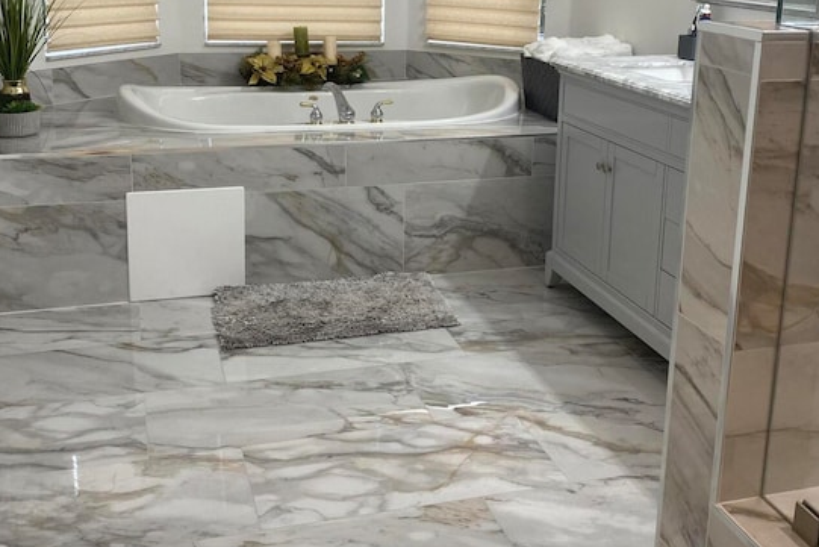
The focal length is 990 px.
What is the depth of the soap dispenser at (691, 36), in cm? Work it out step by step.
Edges: (704, 3), (682, 60)
True span ≈ 21.4 cm
Span in the image = √((704 − 682)² + (60 − 3)²) = 61 px
Depth = focal length × true span / span in the image = 990 × 21.4 / 61 = 347.3 cm
